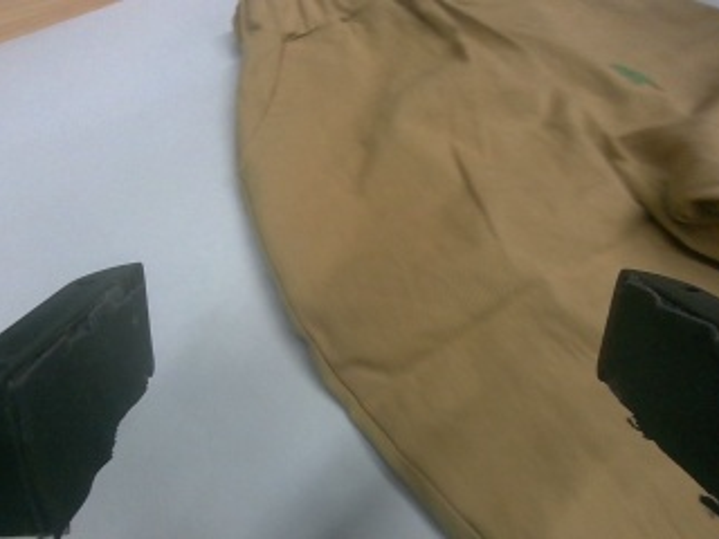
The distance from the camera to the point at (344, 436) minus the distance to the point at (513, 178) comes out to -2.3 in.
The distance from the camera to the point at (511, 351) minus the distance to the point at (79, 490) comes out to 4.2 in.
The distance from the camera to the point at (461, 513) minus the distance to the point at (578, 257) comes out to -2.0 in.
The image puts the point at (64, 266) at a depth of 7.2 in.
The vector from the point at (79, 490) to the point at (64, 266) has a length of 5.6 in.
